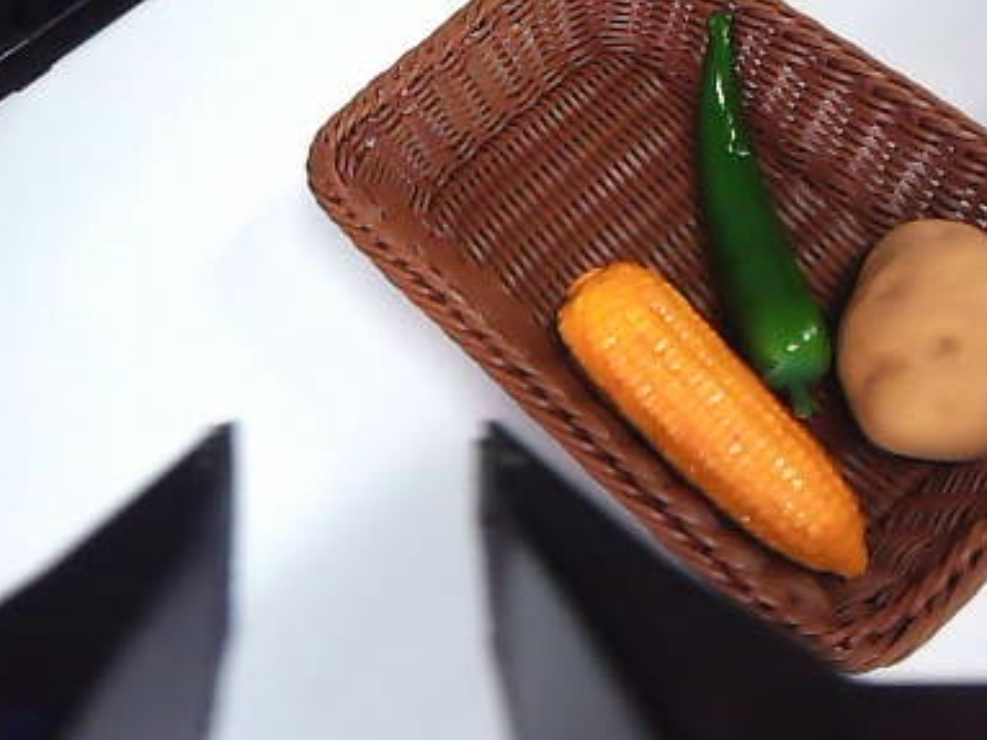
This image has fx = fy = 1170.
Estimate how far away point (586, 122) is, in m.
0.539
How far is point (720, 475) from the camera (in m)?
0.406
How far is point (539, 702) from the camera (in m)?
0.100
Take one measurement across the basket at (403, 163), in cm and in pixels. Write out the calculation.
Real size ≈ 19.6 cm
Opposite edges: (565, 448), (915, 83)
Size in pixels = √((915 - 565)² + (448 - 83)²) = 506 px
